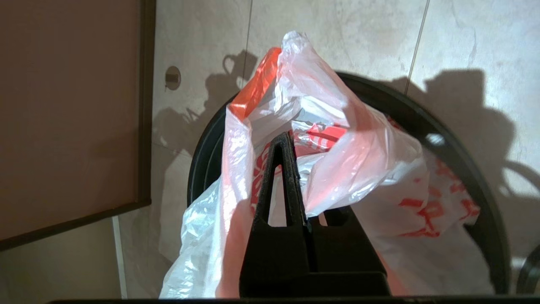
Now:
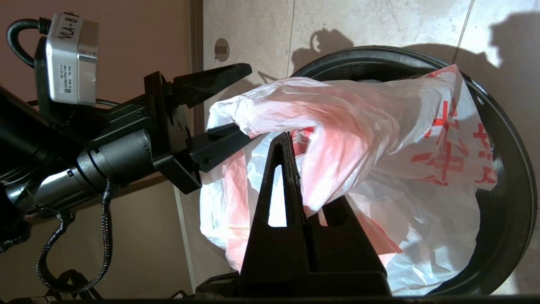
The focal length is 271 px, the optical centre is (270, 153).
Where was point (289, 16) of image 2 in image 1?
[242, 47]
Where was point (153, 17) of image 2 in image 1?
[95, 38]
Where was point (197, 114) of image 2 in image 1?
[142, 144]
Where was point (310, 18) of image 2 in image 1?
[264, 50]
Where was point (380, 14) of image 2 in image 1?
[332, 49]
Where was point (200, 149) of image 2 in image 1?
moved
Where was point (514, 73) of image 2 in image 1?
[460, 112]
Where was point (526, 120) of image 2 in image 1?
[475, 160]
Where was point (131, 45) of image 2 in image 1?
[65, 65]
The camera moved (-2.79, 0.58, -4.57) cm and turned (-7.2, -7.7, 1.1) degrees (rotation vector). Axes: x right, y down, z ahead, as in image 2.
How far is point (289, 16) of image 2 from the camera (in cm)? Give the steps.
Match in image 1: (242, 47)
Lens distortion: small
Without the rotation = (242, 47) rotated by (7.2, 7.7, -1.1) degrees = (276, 6)
Shift in x = 276 − 289 = -13 px
Pixels from centre = 276 − 270 = 6 px
Depth = (focal length × move right − pixels from centre × move ahead) / shift = (271 × (-2.79) − 6 × (-4.57)) / (-13) = (-756.09 − (-27.42)) / (-13) = -728.67 / (-13) = 56.1 cm
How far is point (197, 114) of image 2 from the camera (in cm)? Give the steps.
Match in image 1: (142, 144)
Lens distortion: small
Without the rotation = (142, 144) rotated by (7.2, 7.7, -1.1) degrees = (183, 113)
Shift in x = 183 − 197 = -14 px
Pixels from centre = 183 − 270 = -87 px
Depth = (focal length × move right − pixels from centre × move ahead) / shift = (271 × (-2.79) − (-87) × (-4.57)) / (-14) = (-756.09 − 397.59) / (-14) = -1153.68 / (-14) = 82.4 cm
